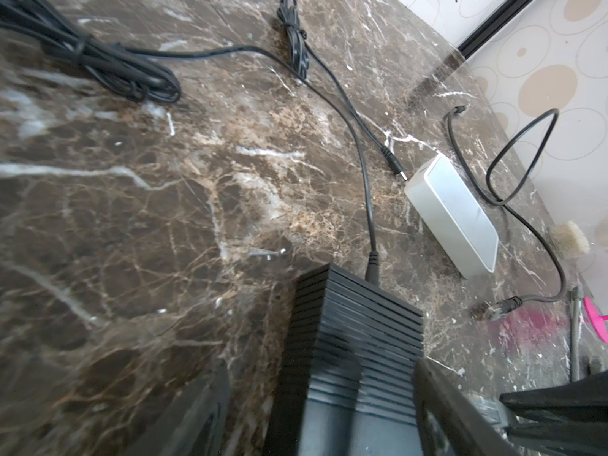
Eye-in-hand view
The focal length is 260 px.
Prompt: Calculate the distance from the spot at pixel (x=600, y=153) to the spot at pixel (x=86, y=282).
A) 855.7 cm
B) 82.3 cm
C) 392.1 cm
D) 179.7 cm
Response: B) 82.3 cm

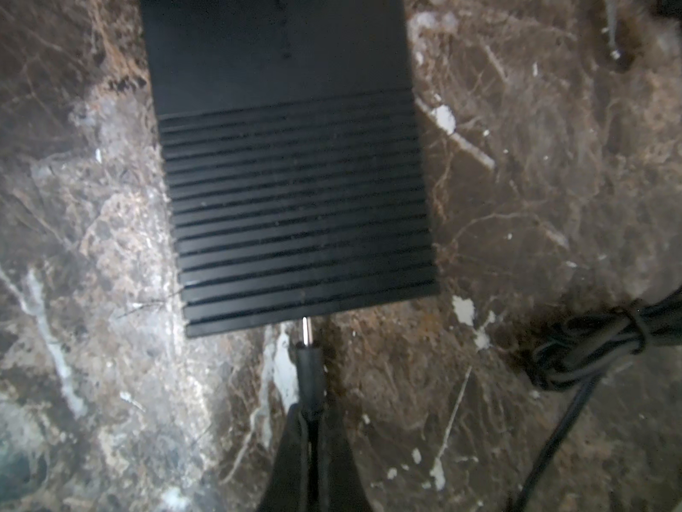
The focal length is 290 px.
Prompt: Calculate the distance from the spot at pixel (x=615, y=49) to the spot at pixel (x=511, y=208).
A) 2.2 cm
B) 3.9 cm
C) 6.9 cm
Response: C) 6.9 cm

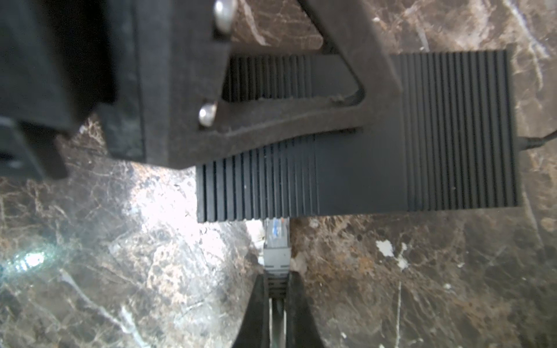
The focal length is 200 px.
Prompt: Calculate the distance from the spot at pixel (x=385, y=22) to the spot at pixel (x=409, y=289).
A) 4.0 cm
B) 2.1 cm
C) 14.3 cm
D) 7.5 cm
Response: C) 14.3 cm

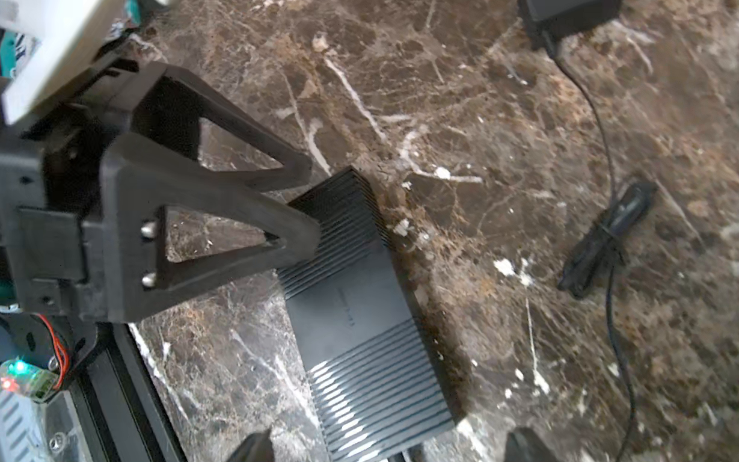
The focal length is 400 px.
Prompt: Calculate the distance from the spot at pixel (x=429, y=123) to the spot at pixel (x=77, y=258).
A) 18.9 cm
B) 34.6 cm
Response: A) 18.9 cm

